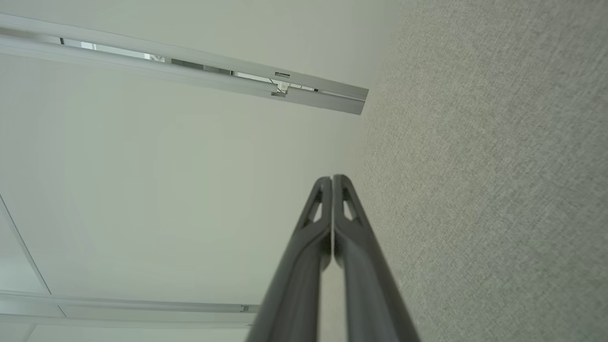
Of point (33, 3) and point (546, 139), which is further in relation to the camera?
point (33, 3)

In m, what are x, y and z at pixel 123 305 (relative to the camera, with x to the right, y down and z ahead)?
(-0.712, 0.533, 1.178)

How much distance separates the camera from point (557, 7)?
13.6 cm

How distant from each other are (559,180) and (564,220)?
19 mm

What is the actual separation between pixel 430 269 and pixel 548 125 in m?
0.127

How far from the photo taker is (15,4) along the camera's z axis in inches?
23.63

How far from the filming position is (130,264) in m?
1.067

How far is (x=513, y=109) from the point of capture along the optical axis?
15.6 cm

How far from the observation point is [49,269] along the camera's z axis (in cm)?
103.0

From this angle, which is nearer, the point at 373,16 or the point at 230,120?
the point at 373,16

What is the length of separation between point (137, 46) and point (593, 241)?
2.630 ft

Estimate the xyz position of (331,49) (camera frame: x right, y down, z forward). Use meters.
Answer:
(0.065, -0.287, 0.666)

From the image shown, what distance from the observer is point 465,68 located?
7.85 inches

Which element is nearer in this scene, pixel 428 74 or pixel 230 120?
pixel 428 74

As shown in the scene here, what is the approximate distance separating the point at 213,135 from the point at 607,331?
2.611ft

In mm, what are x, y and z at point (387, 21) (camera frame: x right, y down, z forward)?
(191, -340, 631)

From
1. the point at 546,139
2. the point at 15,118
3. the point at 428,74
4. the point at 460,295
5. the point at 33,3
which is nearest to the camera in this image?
the point at 546,139

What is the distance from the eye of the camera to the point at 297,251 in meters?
0.073

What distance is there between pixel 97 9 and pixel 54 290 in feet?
3.435

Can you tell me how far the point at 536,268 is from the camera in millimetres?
136

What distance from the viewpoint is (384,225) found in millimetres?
287

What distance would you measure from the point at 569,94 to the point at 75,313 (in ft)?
5.217

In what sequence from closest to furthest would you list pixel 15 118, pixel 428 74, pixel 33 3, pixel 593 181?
1. pixel 593 181
2. pixel 428 74
3. pixel 33 3
4. pixel 15 118
